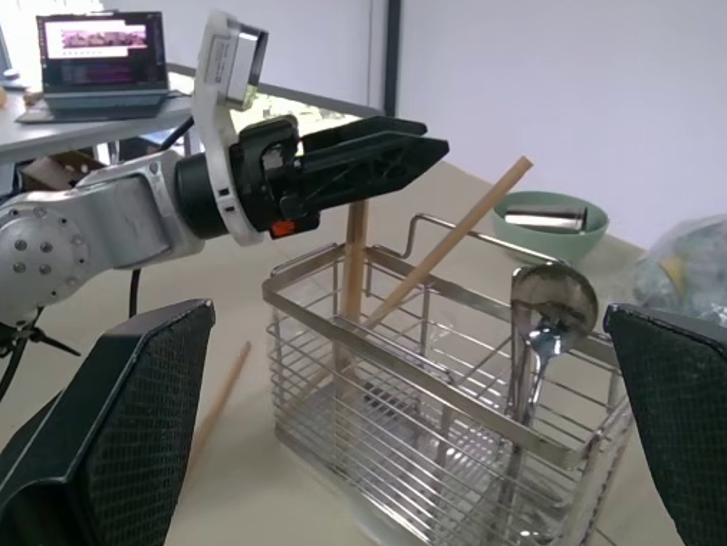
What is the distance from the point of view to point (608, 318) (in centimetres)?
10.5

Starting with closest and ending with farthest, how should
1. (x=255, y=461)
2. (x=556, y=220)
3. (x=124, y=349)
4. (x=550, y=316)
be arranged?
(x=124, y=349)
(x=550, y=316)
(x=255, y=461)
(x=556, y=220)

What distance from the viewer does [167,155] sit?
29.8 cm

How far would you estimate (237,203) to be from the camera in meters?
0.29

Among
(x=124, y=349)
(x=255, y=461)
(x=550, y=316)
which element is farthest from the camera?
(x=255, y=461)

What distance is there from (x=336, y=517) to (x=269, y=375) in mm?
154

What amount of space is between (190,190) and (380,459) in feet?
0.67

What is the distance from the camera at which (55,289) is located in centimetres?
28.7

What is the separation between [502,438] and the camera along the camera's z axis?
25.7 cm

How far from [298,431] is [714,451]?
0.36m

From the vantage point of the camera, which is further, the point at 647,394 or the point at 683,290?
the point at 683,290

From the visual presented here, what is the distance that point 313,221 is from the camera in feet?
1.02

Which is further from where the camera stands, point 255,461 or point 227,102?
point 255,461

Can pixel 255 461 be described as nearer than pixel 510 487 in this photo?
No

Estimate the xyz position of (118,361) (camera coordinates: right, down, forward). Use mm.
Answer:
(-31, 11, 70)

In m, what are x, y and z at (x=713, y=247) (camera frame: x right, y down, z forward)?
(0.337, -0.024, 0.568)

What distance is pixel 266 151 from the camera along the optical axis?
11.19 inches

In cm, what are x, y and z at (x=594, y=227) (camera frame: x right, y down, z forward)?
(28.1, -5.5, 71.3)

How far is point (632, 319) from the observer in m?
0.10

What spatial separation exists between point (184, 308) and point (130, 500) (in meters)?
0.04

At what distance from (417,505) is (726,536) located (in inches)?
10.67

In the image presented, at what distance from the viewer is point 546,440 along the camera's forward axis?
0.789 ft
